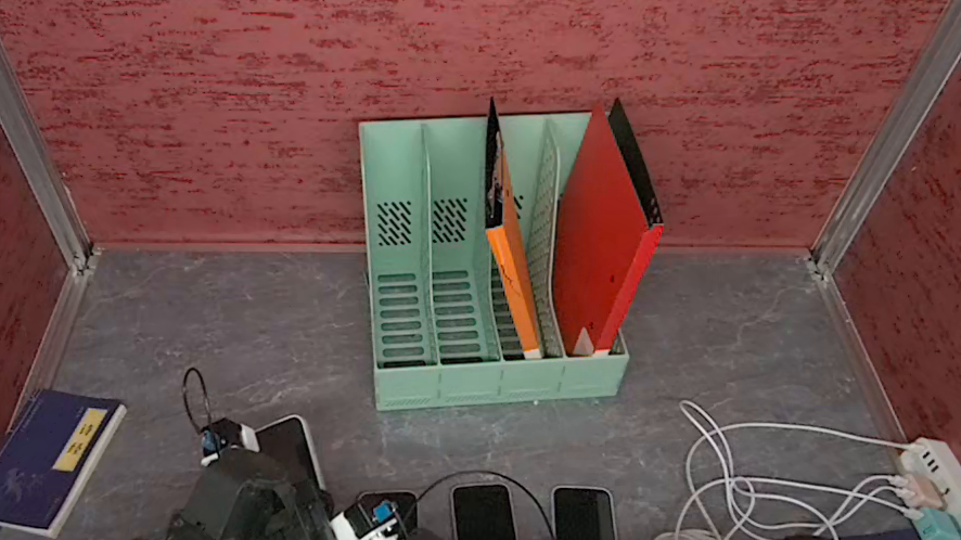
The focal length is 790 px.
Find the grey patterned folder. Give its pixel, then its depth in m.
(548, 166), 1.049 m
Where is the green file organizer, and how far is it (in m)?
(445, 334), 1.128 m
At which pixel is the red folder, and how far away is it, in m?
(602, 274), 0.925 m
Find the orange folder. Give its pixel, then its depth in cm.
(501, 225), 82.9 cm
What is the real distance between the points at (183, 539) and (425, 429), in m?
0.47
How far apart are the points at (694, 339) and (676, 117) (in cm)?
31.5
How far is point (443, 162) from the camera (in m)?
1.04
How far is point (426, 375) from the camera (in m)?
0.99
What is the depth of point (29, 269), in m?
1.15
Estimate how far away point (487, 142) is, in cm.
92.2
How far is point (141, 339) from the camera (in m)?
1.12
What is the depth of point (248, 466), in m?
0.62
